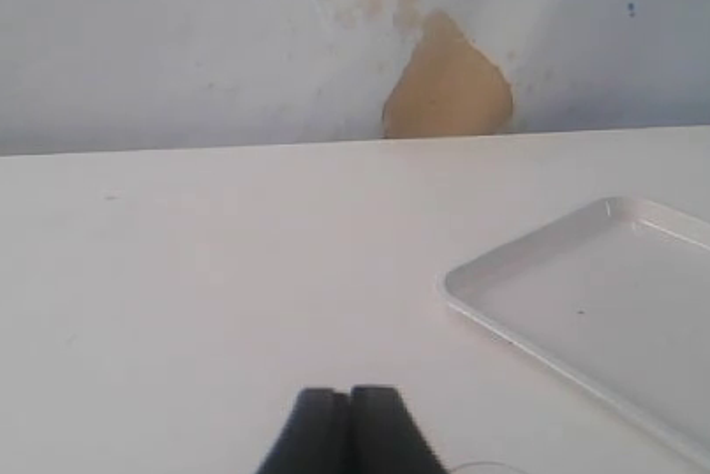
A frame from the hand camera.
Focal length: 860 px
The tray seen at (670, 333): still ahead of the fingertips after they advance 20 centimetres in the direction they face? yes
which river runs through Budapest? The Danube
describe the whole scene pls A mostly bare white tabletop fills the view, with part of a white, raised-rim tray on the right. Behind it is a pale wall with a brownish patch where the surface looks worn away. Two dark gripper fingers poke in at the bottom center, next to a thin curved line.
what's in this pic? A white surface with a shallow white tray on the right, a wall with a tan patch behind it, and dark gripper tips at the bottom edge.
